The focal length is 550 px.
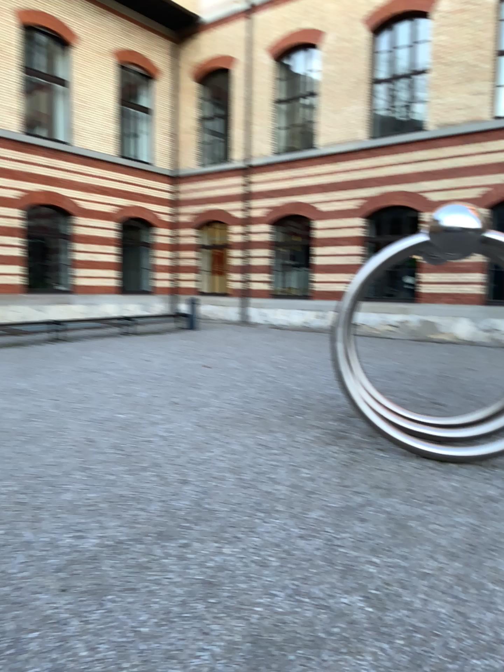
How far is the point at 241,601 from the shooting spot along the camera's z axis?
8.76ft

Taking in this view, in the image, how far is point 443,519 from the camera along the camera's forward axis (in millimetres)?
3594

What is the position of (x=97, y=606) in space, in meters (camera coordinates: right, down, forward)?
(-0.72, 1.30, 2.60)

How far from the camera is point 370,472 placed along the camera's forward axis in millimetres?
4461

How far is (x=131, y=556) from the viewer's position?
9.97 ft

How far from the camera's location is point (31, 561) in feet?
9.74

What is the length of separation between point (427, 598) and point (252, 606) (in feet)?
2.84

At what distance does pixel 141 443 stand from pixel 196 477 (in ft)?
3.02

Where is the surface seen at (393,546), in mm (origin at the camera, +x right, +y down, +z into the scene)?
(832, 1266, 3229)

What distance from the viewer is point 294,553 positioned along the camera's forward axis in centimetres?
312

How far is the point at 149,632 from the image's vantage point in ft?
7.99

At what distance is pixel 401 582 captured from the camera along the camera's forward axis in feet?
9.34

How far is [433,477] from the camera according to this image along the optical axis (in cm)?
435

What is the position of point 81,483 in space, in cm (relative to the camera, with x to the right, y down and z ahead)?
(-124, 113, 405)
